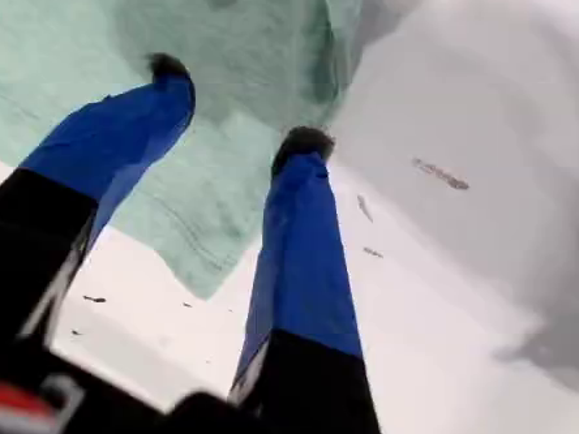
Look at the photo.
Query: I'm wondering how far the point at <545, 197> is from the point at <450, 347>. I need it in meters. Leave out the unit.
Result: 0.08
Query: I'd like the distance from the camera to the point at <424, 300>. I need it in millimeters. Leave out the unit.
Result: 234
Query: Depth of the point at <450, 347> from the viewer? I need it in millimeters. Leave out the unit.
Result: 245
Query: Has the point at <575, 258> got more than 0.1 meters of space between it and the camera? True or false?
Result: true
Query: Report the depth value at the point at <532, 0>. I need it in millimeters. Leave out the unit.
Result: 161
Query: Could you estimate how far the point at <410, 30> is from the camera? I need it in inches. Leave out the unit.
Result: 7
